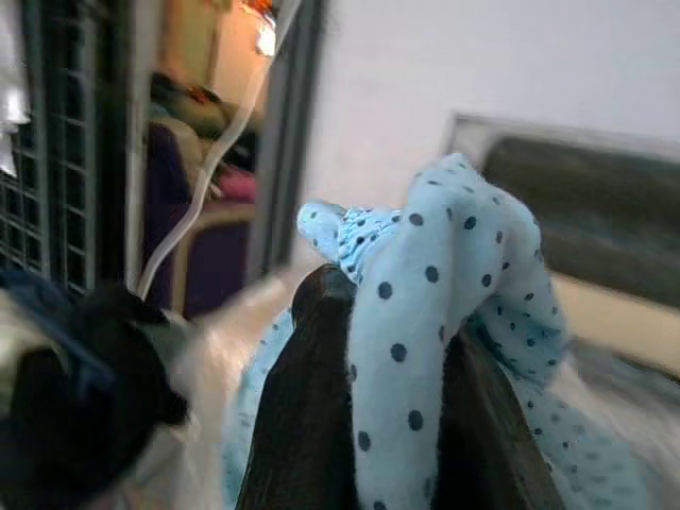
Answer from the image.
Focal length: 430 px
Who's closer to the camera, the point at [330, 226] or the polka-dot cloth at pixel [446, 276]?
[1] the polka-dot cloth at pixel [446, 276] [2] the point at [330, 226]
[1] the polka-dot cloth at pixel [446, 276]
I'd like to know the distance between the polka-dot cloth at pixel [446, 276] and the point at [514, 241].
1.7 centimetres
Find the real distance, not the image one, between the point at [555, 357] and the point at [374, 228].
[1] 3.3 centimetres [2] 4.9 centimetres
[2] 4.9 centimetres
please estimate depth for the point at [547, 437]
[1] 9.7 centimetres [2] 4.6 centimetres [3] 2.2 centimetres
[1] 9.7 centimetres
